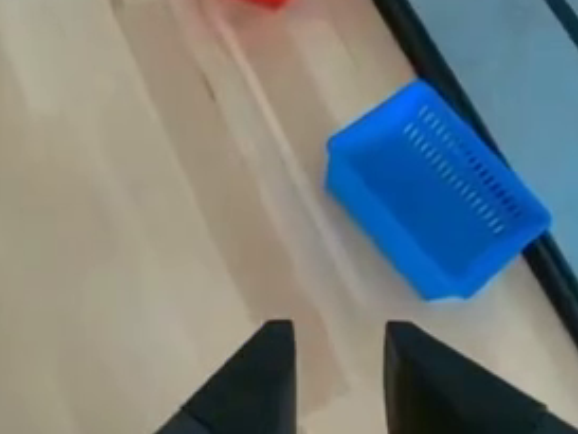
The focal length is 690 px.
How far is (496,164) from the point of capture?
56.7cm

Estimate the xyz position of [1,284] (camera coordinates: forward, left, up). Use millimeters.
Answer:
(472, 201, -47)

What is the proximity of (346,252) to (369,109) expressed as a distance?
0.478 feet

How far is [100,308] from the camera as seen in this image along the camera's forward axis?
1.591 ft

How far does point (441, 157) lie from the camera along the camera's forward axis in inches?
23.55

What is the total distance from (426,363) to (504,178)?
506 mm

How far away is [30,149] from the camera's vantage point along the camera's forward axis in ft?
1.71

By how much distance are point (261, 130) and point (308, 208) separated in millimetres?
79

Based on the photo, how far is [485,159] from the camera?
572mm

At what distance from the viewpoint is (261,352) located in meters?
0.09

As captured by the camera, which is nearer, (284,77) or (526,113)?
(284,77)

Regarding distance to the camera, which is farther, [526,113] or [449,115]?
[526,113]

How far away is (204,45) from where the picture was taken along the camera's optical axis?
0.61 meters

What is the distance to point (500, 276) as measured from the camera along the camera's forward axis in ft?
1.96

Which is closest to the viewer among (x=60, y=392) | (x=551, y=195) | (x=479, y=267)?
(x=60, y=392)

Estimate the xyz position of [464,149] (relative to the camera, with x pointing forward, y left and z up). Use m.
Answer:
(0.580, -0.145, 0.056)

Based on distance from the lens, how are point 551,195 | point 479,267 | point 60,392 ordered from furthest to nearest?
1. point 551,195
2. point 479,267
3. point 60,392

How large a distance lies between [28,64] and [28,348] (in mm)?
232

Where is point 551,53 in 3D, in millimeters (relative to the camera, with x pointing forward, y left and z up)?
(1996, -739, 459)

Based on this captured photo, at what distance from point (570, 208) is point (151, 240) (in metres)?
1.51

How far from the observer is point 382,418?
0.51m

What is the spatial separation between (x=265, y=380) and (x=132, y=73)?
524mm

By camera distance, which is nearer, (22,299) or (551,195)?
(22,299)
